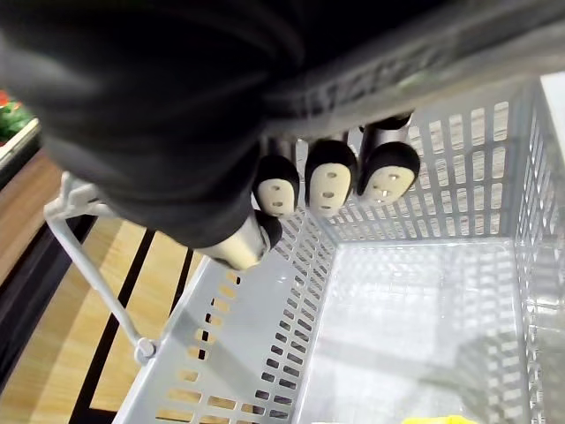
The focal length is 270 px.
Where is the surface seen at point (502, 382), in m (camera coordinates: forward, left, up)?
(0.227, -0.197, -0.139)

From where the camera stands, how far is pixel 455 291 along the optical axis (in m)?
0.284

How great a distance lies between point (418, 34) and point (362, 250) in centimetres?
34.0

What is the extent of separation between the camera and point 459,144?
0.216m

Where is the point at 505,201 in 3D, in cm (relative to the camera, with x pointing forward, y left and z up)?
(24.5, -21.2, 1.9)

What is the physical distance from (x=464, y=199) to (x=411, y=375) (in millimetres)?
182

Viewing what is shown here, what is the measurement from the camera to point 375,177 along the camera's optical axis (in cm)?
9.9

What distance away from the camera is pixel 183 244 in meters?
0.085

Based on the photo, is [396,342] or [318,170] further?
[396,342]

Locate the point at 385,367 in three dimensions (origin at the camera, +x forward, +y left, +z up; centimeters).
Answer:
(27.8, -11.5, -15.1)

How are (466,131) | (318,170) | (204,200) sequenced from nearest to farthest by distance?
(204,200) → (318,170) → (466,131)

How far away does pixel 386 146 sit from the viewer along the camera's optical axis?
0.318 ft

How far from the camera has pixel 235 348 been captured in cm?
23.6

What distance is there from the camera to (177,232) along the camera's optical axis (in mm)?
76

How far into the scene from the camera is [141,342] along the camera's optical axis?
174mm

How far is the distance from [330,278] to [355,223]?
0.083 metres

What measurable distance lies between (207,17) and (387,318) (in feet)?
1.073

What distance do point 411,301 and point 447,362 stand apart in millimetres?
65

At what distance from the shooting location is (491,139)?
203 millimetres

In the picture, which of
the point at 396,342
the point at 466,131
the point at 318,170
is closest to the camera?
the point at 318,170

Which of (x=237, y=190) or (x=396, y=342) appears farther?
(x=396, y=342)

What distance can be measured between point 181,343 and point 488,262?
0.308 meters

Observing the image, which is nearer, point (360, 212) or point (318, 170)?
point (318, 170)
